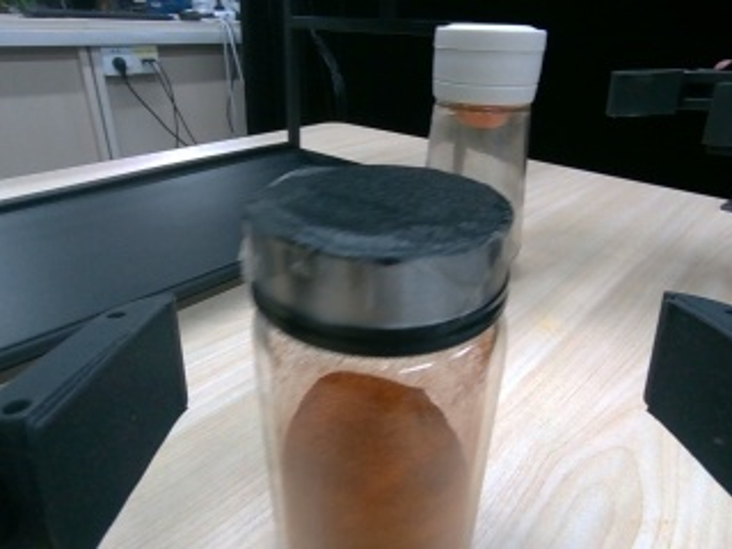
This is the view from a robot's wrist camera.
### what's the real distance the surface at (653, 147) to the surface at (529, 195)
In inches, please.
29

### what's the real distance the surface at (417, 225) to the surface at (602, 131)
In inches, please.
45

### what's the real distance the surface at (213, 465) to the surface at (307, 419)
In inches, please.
3

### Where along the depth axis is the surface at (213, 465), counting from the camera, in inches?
6

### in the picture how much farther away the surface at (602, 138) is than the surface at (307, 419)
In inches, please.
38

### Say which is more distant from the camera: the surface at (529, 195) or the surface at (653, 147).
surface at (653, 147)

